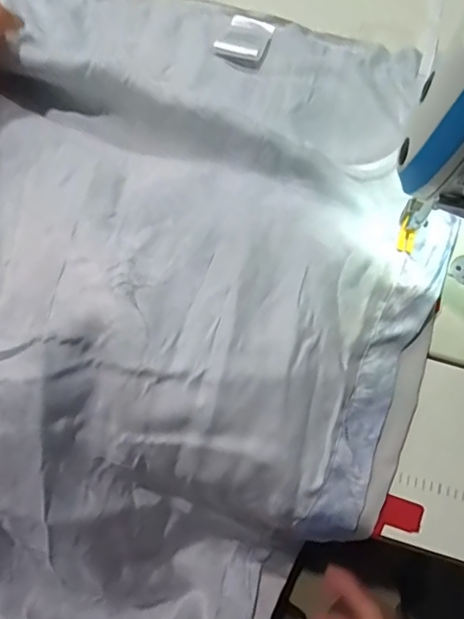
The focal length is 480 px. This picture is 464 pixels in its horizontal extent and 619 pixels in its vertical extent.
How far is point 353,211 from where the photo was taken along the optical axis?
36.8 cm

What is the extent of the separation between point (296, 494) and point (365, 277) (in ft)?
0.491

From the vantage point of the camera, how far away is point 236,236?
33.6 cm

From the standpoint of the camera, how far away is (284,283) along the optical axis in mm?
319

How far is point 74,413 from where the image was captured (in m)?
0.299

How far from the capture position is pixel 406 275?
33.9 cm

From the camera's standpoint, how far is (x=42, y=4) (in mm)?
450

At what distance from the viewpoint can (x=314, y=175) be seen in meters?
0.365

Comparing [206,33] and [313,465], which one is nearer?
[313,465]

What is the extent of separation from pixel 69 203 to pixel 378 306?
8.76 inches

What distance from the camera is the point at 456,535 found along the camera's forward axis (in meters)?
0.296

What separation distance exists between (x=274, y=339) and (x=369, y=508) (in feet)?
0.387

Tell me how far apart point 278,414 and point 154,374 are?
0.078m

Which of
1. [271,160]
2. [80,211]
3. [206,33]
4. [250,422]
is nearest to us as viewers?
[250,422]

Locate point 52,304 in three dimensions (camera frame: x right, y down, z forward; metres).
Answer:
(-0.109, -0.003, 0.294)

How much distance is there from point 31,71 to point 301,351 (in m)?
0.293

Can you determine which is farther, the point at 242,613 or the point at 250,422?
the point at 242,613

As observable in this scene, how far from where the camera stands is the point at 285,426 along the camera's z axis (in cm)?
29.1

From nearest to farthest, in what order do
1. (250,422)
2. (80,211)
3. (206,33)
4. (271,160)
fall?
(250,422) → (80,211) → (271,160) → (206,33)

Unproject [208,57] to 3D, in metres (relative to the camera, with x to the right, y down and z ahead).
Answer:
(-0.020, -0.221, 0.424)

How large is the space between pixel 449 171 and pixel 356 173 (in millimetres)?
137

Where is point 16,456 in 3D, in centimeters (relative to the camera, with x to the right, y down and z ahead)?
(-12.9, 8.8, 29.0)

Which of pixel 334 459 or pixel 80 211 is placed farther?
pixel 80 211
